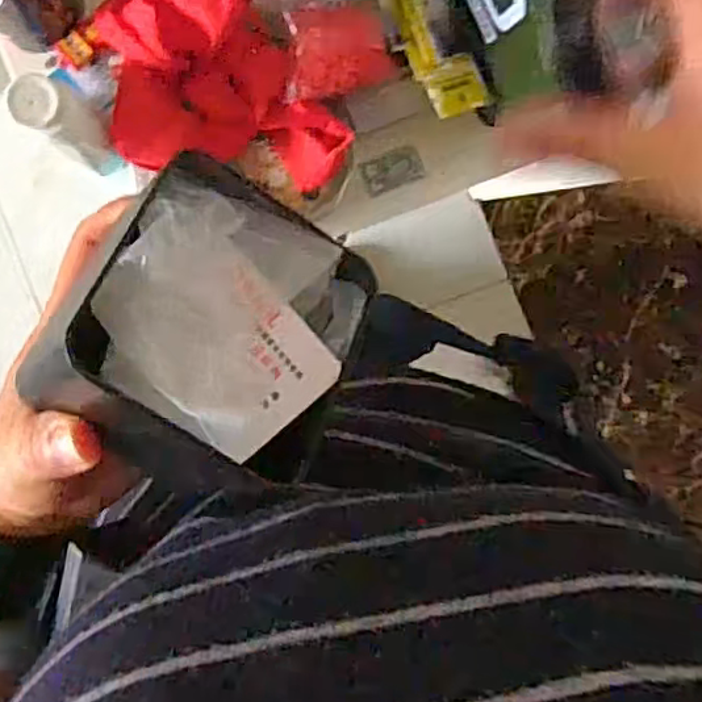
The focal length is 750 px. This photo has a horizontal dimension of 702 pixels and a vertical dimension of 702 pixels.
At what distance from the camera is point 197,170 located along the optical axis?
20.9cm

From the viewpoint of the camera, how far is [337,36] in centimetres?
45.2

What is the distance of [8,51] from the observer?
498 millimetres

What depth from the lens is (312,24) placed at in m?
0.44

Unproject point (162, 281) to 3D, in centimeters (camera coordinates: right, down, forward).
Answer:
(-5.1, -1.9, 19.2)

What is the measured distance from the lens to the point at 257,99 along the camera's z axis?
456 millimetres

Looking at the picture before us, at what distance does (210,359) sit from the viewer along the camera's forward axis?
196 mm

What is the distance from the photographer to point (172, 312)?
193 mm

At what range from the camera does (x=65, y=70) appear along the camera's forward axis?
489 mm

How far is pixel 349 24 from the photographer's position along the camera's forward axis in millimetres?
452
